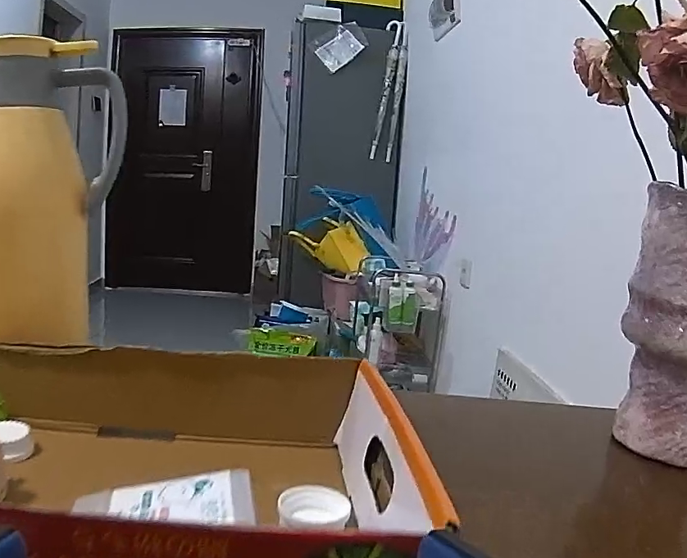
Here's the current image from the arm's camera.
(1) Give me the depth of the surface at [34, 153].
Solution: 42.9 cm
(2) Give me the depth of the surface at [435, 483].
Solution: 25.2 cm
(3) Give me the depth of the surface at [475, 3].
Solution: 183.0 cm
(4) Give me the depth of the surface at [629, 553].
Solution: 33.5 cm
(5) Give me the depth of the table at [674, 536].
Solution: 36.0 cm
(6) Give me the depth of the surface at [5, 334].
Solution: 42.6 cm
